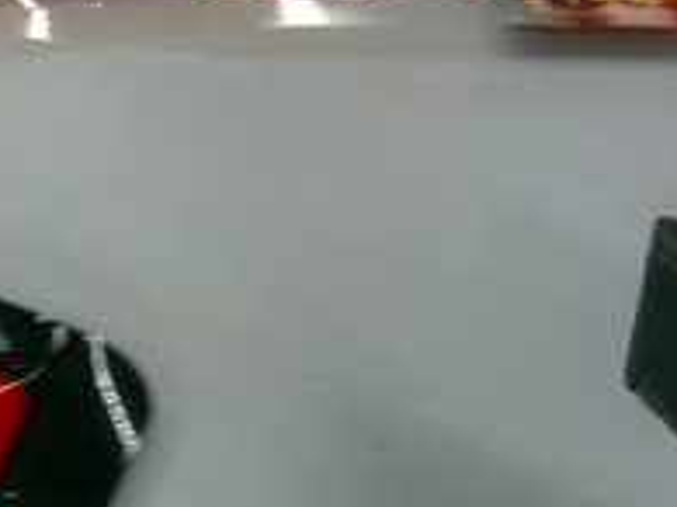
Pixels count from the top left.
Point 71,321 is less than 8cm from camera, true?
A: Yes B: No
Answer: B: No
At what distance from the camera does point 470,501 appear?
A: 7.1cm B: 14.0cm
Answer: B: 14.0cm
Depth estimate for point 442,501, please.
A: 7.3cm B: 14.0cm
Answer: B: 14.0cm
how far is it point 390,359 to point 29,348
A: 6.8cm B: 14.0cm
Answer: A: 6.8cm
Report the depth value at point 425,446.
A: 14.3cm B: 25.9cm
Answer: A: 14.3cm
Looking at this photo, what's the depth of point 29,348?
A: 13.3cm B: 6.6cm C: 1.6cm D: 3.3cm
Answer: A: 13.3cm
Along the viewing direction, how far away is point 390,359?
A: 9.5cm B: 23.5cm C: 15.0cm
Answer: C: 15.0cm
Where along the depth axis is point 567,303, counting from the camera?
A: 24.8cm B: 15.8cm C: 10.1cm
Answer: B: 15.8cm
